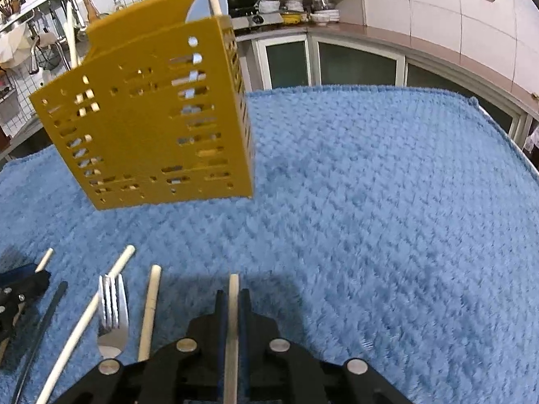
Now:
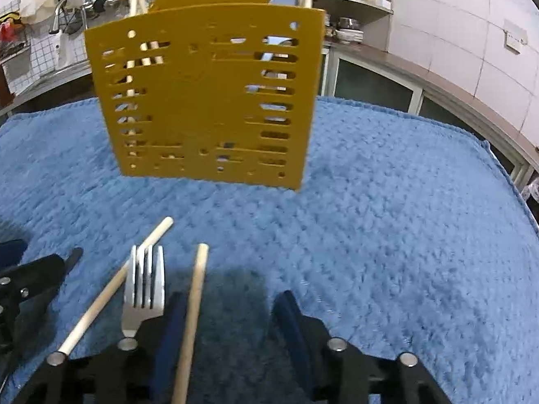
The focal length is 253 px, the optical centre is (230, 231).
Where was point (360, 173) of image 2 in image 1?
[320, 164]
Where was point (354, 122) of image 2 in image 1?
[320, 108]
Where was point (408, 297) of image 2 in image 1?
[371, 295]
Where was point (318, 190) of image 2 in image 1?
[272, 192]
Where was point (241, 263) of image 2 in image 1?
[191, 279]
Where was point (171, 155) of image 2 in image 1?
[131, 186]
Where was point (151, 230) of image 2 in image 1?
[116, 259]
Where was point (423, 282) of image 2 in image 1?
[392, 274]
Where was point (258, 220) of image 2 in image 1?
[209, 234]
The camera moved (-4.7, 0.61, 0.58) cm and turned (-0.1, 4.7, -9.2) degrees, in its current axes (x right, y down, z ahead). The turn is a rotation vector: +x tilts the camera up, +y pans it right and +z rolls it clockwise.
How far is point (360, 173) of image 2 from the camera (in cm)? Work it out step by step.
In image 1: (320, 164)
Lens distortion: too large to triangulate
Depth ~ 19.8 cm
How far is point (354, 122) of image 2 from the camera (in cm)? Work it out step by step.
In image 1: (320, 108)
Lens distortion: too large to triangulate
Depth ~ 26.7 cm
